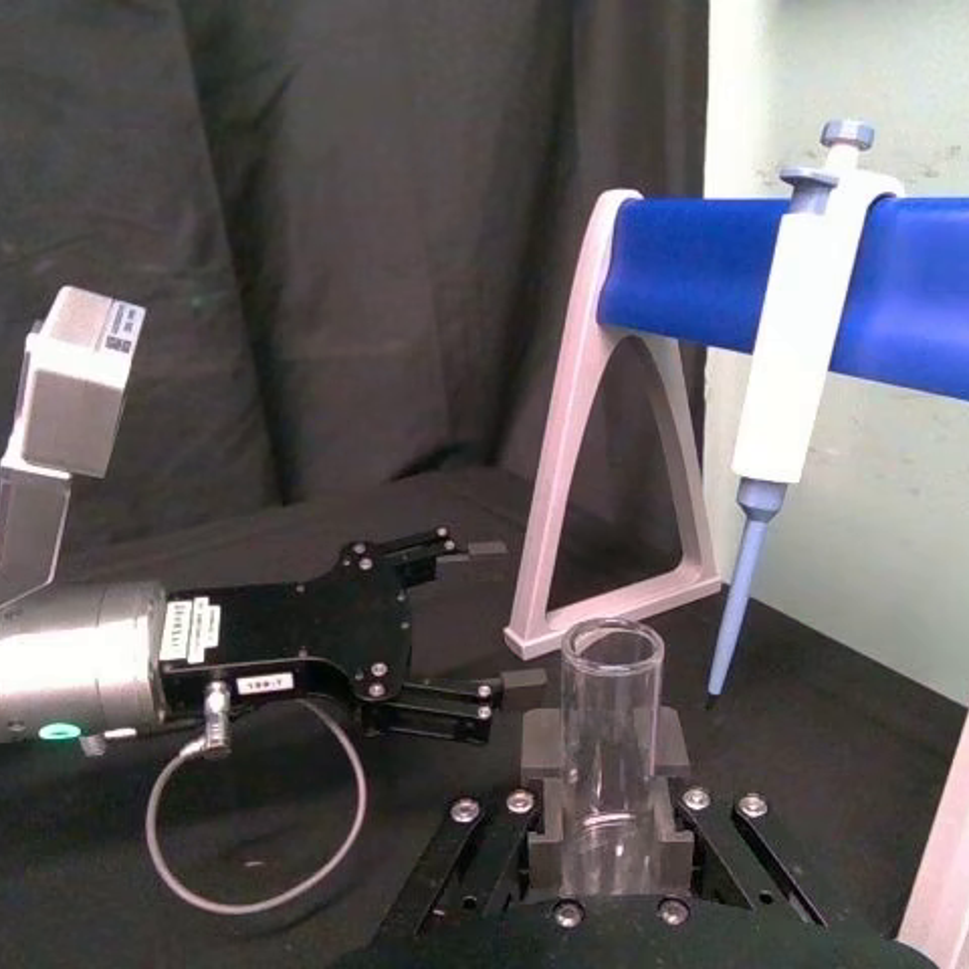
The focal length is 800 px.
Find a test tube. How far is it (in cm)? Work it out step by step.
Location: (610, 852)
Edges: (564, 757), (653, 757)
Apparent span = 653 - 564 = 89 px
Physical span ~ 1.6 cm
Depth = focal length * physical span / apparent span = 800 * 1.6 / 89 = 14.4 cm
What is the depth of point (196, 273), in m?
0.65
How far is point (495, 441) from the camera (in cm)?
85.7
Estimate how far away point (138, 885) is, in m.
0.35
